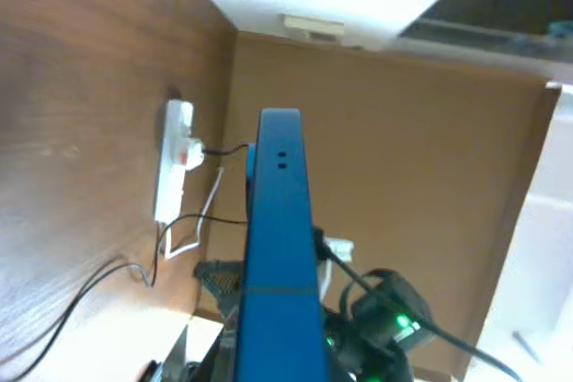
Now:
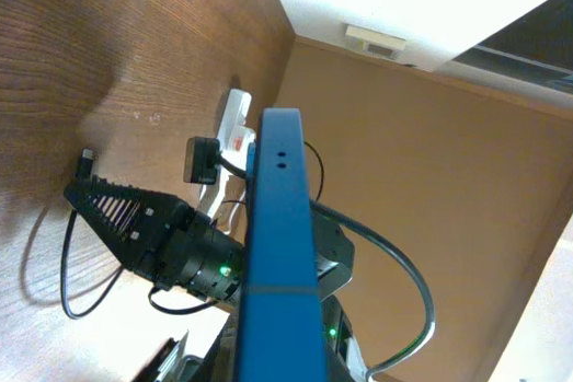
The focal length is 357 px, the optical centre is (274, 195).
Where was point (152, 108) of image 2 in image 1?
[67, 141]
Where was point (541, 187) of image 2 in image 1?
[502, 152]
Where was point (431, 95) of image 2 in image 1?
[382, 75]
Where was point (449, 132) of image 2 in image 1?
[406, 110]
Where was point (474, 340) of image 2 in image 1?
[458, 311]
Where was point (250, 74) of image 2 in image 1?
[189, 82]
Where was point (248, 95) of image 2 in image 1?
[188, 104]
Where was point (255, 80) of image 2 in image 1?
[198, 86]
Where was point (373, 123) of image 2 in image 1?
[329, 110]
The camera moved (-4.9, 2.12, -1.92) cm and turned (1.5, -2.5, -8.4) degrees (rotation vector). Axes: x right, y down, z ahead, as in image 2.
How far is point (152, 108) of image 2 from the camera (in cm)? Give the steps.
Same point in image 1: (67, 141)
Lens distortion: small
Without the rotation = (67, 141) rotated by (-1.5, 2.5, 8.4) degrees = (97, 124)
Parallax in x = 97 − 152 = -55 px
Pixels from centre = 97 − 274 = -177 px
Depth = (focal length × move right − pixels from centre × move ahead) ÷ parallax = (357 × (-4.9) − (-177) × (-1.92)) ÷ (-55) = (-1749.3 − 339.84) ÷ (-55) = -2089.14 ÷ (-55) = 38.0 cm
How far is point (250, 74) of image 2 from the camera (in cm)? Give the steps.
Same point in image 1: (189, 82)
Lens distortion: small
Without the rotation = (189, 82) rotated by (-1.5, 2.5, 8.4) degrees = (222, 83)
Parallax in x = 222 − 250 = -28 px
Pixels from centre = 222 − 274 = -52 px
Depth = (focal length × move right − pixels from centre × move ahead) ÷ parallax = (357 × (-4.9) − (-52) × (-1.92)) ÷ (-28) = (-1749.3 − 99.84) ÷ (-28) = -1849.14 ÷ (-28) = 66.0 cm
